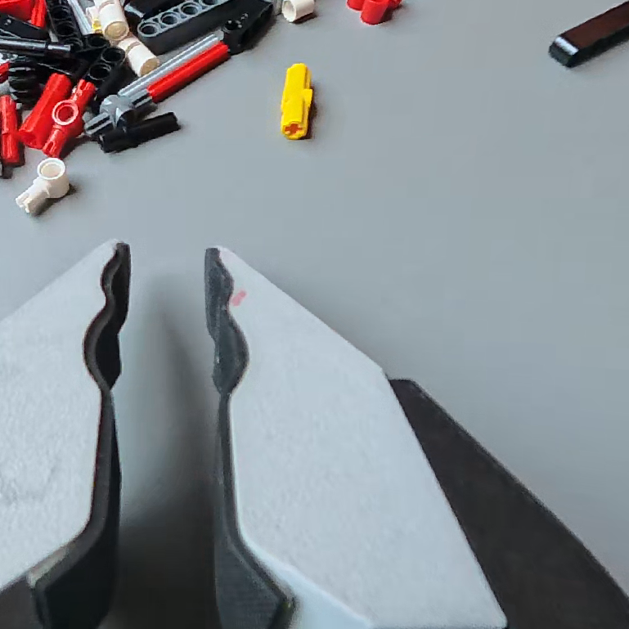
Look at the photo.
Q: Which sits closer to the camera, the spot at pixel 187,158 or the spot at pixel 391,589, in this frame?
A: spot at pixel 391,589
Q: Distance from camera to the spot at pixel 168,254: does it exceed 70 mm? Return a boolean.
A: true
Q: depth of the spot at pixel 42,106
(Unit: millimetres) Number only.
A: 175
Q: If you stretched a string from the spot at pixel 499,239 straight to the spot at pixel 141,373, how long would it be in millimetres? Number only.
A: 102
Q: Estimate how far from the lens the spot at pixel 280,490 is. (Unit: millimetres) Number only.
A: 79
